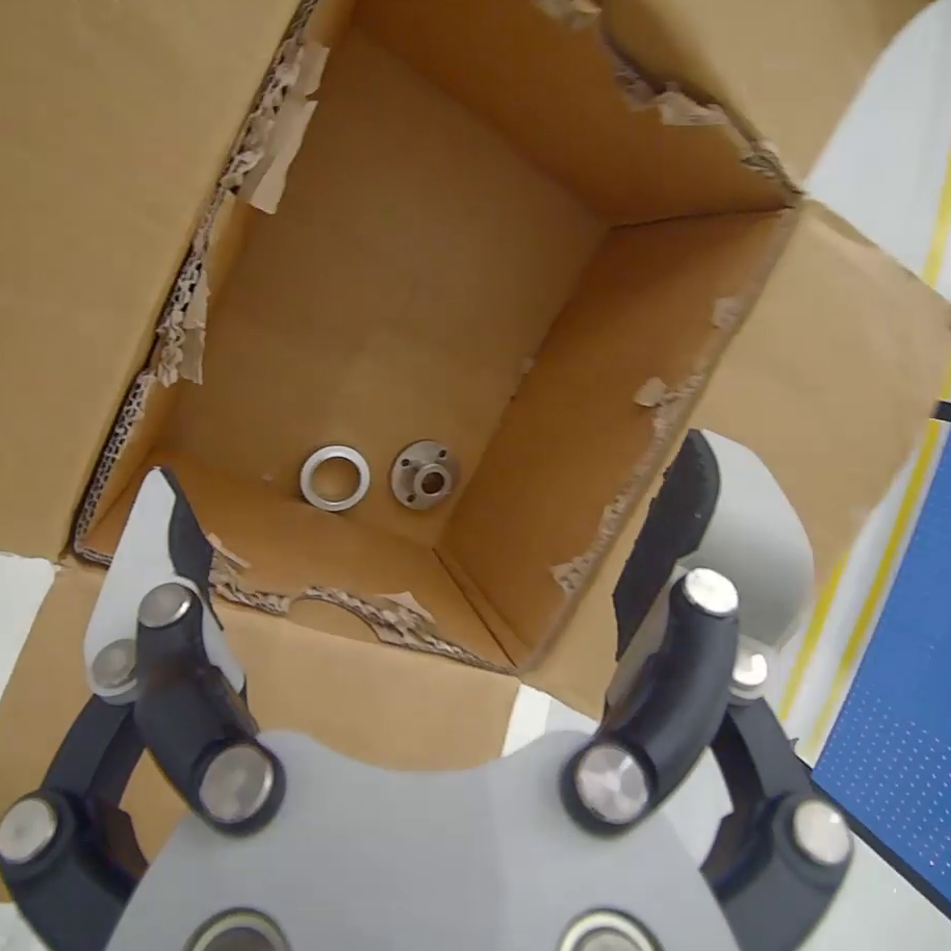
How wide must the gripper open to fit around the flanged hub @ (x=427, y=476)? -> 4.7cm.
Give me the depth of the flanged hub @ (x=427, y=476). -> 38.2cm.
